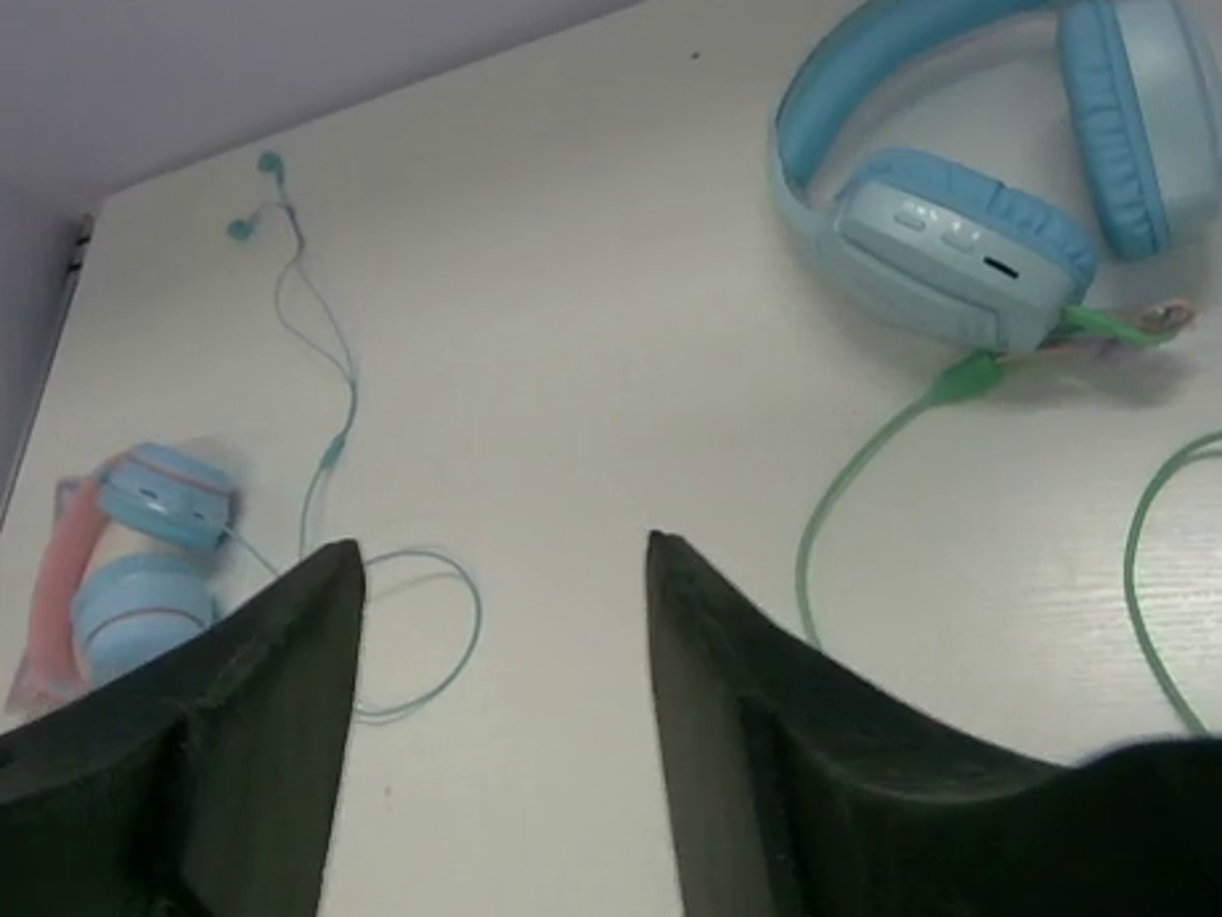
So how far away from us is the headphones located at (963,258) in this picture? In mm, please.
The headphones located at (963,258) sits about 413 mm away.
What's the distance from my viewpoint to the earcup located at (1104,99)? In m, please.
I'd say 0.400 m.
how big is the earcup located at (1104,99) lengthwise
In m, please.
About 0.103 m, I think.
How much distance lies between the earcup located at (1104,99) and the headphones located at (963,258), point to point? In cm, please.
Around 7.9 cm.
